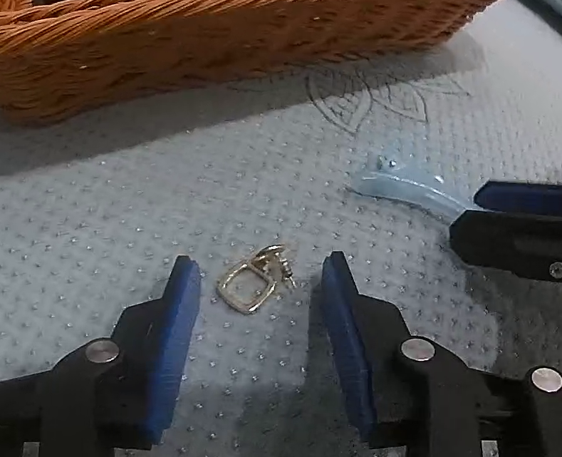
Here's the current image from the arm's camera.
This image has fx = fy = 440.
- camera depth of the brown wicker basket at (192, 45): 143 millimetres
- the point at (414, 105) camera range: 185 millimetres
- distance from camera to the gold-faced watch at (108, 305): can't see any gold-faced watch
- farther one between the point at (335, 145) and the point at (513, 88): the point at (513, 88)
